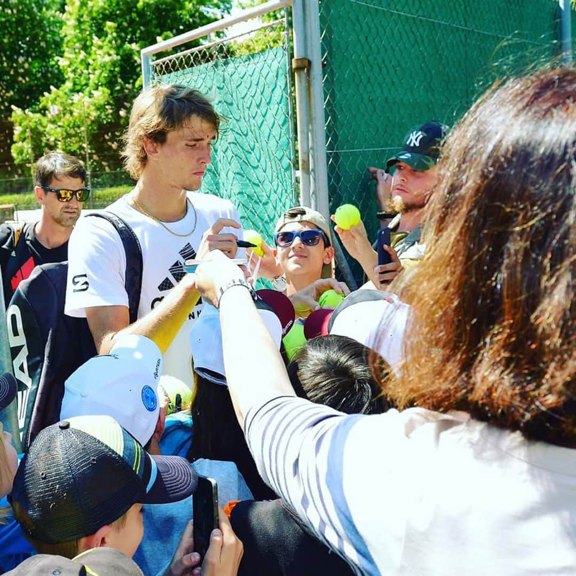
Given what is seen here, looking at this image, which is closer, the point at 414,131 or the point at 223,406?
the point at 223,406

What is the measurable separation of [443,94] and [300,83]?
4.56 feet

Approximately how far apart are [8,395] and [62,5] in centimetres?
3786

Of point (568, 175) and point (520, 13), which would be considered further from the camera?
point (520, 13)

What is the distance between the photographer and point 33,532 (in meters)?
1.40

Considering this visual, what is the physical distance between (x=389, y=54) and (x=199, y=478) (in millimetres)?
3122

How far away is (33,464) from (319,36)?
256cm

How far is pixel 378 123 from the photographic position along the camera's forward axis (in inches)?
155

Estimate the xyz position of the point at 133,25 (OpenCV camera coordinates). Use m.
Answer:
(-5.25, -8.90, 23.12)

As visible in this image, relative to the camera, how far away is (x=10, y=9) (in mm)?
30953

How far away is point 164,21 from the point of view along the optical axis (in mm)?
23109

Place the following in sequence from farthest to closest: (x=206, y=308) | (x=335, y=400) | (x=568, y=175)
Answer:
(x=206, y=308)
(x=335, y=400)
(x=568, y=175)

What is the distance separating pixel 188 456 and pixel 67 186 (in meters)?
3.00

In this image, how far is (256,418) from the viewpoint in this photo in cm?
101

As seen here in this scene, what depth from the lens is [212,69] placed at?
4172mm

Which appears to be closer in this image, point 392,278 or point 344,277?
point 392,278

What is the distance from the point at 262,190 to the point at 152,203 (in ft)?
4.60

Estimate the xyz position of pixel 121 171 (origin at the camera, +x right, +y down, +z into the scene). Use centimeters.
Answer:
(-415, -291, 1705)

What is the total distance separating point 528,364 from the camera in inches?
30.8

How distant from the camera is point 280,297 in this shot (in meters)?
2.44

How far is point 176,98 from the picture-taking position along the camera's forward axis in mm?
2648

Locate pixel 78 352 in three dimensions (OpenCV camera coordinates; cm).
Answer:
(-76, 23, 246)

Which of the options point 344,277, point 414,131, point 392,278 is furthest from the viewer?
point 344,277
